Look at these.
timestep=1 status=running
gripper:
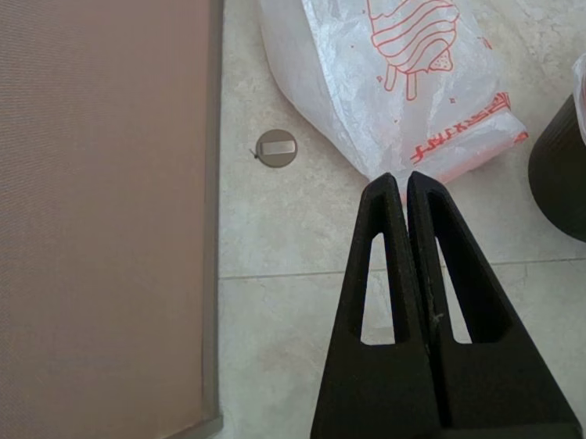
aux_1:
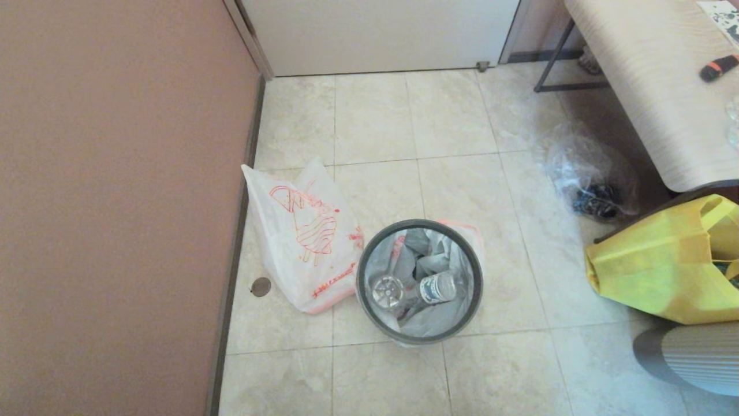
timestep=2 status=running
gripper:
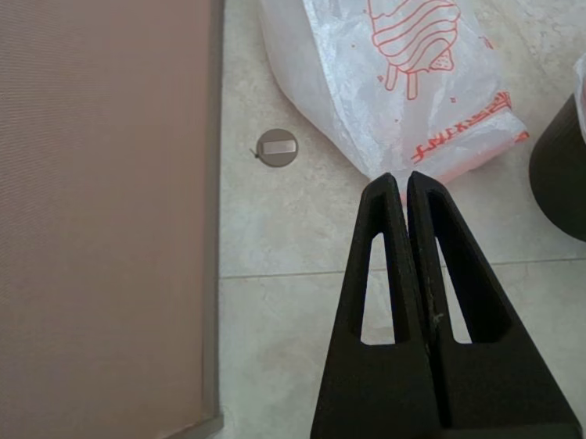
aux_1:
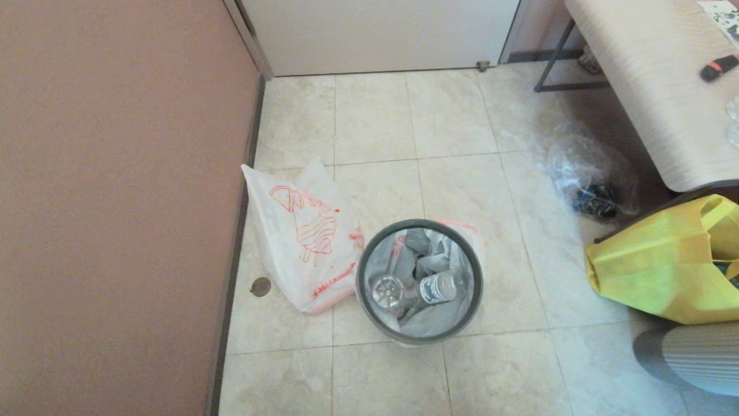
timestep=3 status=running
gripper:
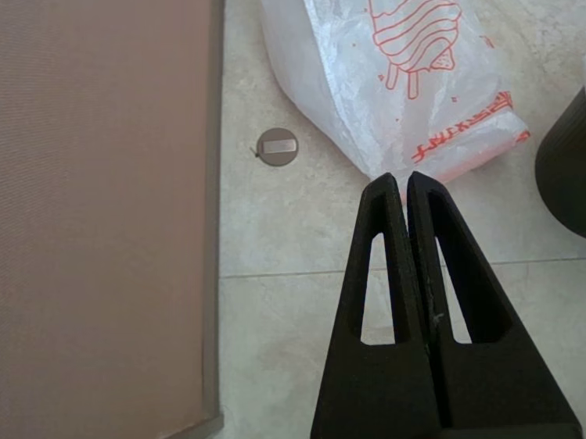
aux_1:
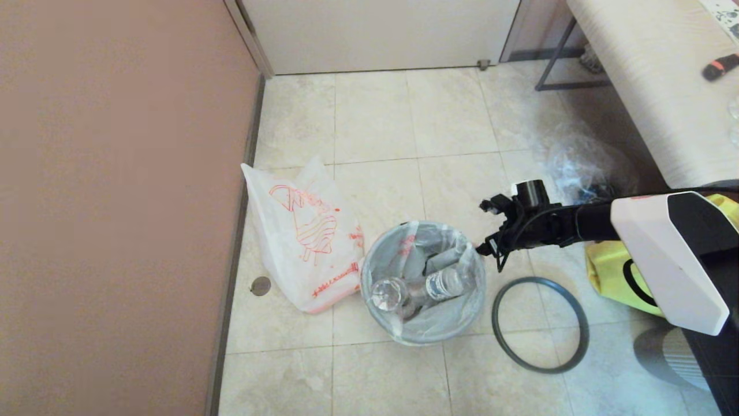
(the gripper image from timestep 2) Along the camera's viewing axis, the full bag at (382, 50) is sixty-six centimetres out.
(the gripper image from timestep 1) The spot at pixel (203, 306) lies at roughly sixty-one centimetres from the camera.
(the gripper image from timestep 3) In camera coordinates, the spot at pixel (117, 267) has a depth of forty-four centimetres.
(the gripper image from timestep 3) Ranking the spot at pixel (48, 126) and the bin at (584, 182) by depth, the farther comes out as the bin at (584, 182).
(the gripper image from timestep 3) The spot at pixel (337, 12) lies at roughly sixty-five centimetres from the camera.
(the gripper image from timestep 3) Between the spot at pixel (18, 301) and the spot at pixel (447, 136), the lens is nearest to the spot at pixel (18, 301).
